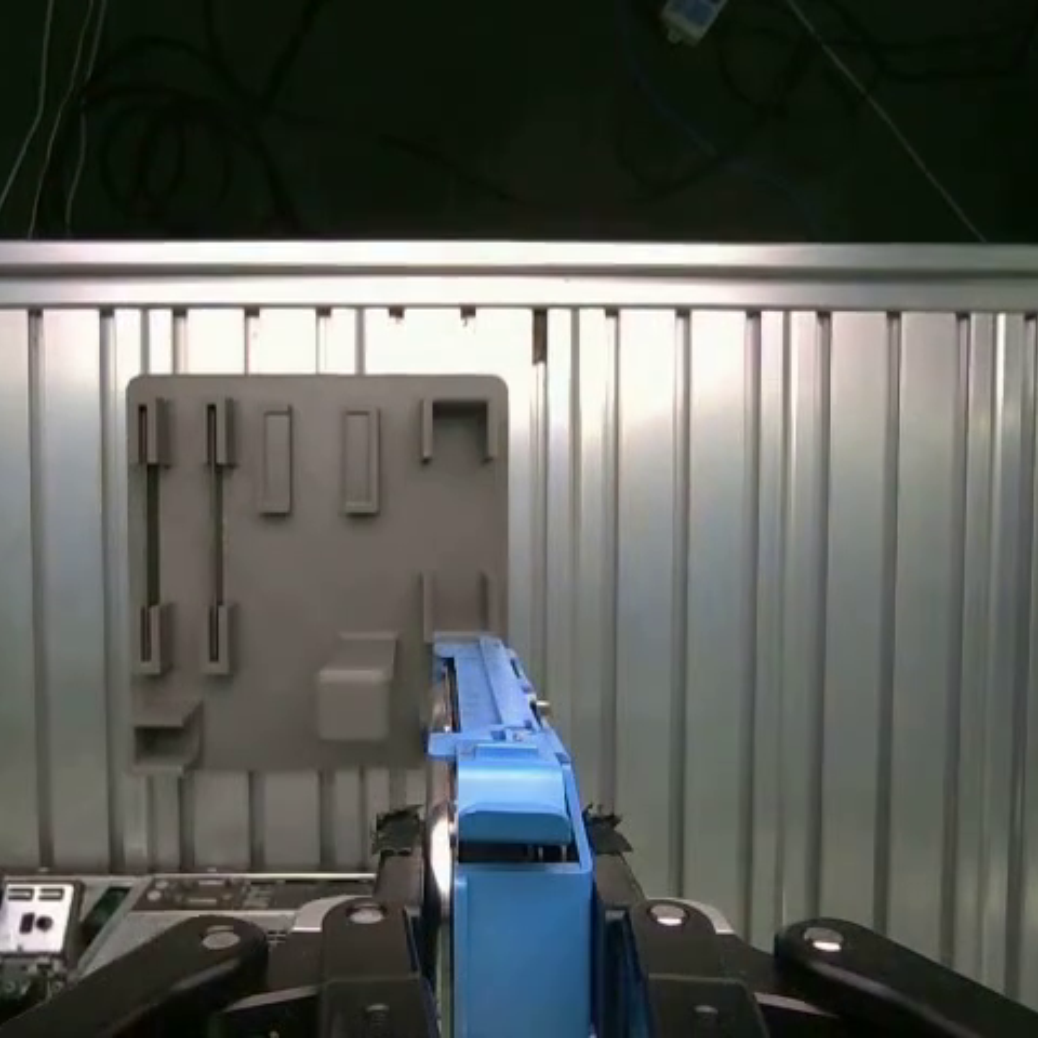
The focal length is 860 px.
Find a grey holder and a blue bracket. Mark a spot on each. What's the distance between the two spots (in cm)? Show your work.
Grey holder: pixel (318, 517), depth ~ 46.5 cm
Blue bracket: pixel (524, 866), depth ~ 13.0 cm
Offset across the image ~ 9.8 cm
Depth offset = 46.5 - 13.0 = 33.5 cm
Total distance = sqrt(offset across the image**2 + depth offset**2) = sqrt(9.8**2 + 33.5**2) = 34.9 cm
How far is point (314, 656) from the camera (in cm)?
47.0
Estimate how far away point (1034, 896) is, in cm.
48.6
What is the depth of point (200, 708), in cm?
46.5
